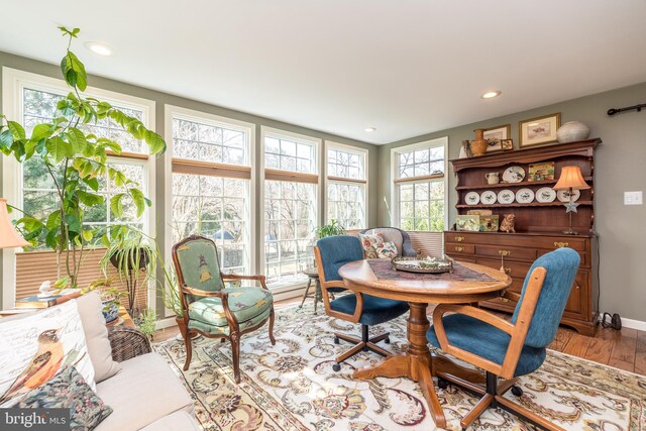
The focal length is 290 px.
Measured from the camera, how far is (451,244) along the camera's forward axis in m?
3.90

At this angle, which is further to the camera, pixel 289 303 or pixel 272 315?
pixel 289 303

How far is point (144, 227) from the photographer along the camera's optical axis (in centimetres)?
305

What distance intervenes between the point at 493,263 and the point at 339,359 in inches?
93.9

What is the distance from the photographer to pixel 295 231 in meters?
4.36

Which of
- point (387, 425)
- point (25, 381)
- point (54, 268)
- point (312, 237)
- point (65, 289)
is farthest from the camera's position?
point (312, 237)

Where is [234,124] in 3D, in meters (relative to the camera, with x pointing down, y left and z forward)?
(-1.16, 1.13, 3.67)

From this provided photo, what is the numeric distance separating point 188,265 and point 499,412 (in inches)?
97.7

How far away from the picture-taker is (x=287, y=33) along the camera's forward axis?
2096 mm

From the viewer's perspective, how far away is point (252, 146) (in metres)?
3.81

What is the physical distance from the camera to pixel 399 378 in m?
2.11

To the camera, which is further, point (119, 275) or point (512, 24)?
point (119, 275)

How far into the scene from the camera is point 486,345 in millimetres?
1579

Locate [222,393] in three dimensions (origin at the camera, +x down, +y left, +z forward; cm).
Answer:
(122, 69, 197)

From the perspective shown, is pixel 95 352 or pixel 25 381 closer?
pixel 25 381

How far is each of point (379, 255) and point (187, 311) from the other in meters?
2.65

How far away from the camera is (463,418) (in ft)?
5.37

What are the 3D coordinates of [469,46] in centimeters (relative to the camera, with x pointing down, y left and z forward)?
(-132, -115, 225)

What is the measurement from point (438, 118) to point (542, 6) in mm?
2166

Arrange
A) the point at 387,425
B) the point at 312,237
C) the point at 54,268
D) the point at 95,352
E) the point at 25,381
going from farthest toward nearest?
the point at 312,237 > the point at 54,268 > the point at 387,425 > the point at 95,352 > the point at 25,381

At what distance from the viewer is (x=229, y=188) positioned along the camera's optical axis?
3.69 meters

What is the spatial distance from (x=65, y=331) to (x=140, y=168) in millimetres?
2276

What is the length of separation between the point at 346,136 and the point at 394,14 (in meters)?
3.02
